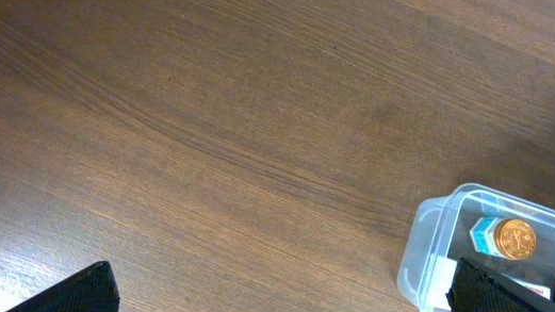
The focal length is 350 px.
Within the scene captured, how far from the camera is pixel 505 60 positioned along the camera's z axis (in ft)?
1.375

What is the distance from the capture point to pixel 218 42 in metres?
0.417

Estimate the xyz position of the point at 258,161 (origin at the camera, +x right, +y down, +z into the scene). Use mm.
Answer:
(-22, 6, 397)

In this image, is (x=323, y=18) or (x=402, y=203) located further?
(x=323, y=18)

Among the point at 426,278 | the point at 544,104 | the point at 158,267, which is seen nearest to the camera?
the point at 426,278

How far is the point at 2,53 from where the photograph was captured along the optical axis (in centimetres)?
41.1

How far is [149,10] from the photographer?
422 mm

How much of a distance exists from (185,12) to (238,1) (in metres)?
0.065

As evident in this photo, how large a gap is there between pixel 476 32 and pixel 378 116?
17.1 centimetres

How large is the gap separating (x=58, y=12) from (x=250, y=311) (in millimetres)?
417

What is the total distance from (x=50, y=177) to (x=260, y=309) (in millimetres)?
276

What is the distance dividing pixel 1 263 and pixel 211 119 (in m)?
0.273

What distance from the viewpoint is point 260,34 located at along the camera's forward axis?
0.420 m

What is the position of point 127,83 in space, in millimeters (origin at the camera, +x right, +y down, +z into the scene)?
(-175, -85, 408)

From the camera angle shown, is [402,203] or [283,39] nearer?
[402,203]

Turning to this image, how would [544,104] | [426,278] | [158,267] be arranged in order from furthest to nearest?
[544,104] > [158,267] > [426,278]

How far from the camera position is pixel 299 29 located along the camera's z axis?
0.421 m

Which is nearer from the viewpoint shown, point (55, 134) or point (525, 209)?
point (525, 209)

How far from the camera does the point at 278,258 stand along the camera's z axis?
1.256ft

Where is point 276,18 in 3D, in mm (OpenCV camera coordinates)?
(-1, -168, 423)

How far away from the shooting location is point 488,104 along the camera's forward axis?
0.411 metres

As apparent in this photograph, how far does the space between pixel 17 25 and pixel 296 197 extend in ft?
1.275

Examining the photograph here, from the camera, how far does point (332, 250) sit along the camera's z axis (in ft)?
1.262
